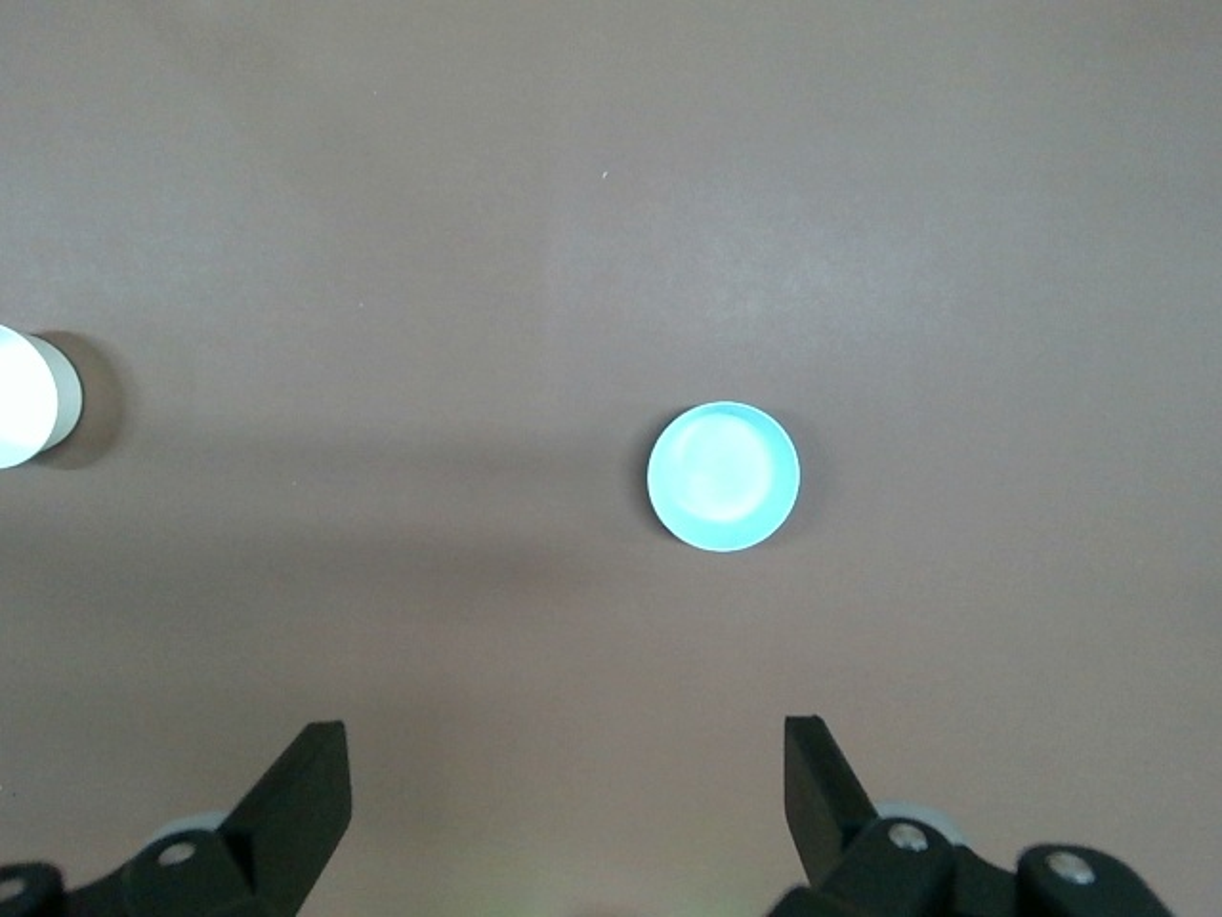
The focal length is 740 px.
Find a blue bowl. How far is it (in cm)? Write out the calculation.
Pixel: (722, 476)
Opposite edges: (648, 476), (799, 476)
Size in pixels = 799 - 648 = 151 px
Physical size ≈ 12.3 cm
Distance = focal length · physical size / size in pixels = 740 · 12.3 / 151 = 60.3 cm
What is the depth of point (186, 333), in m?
0.636
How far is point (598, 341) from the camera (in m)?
0.624
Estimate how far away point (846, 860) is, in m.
0.102
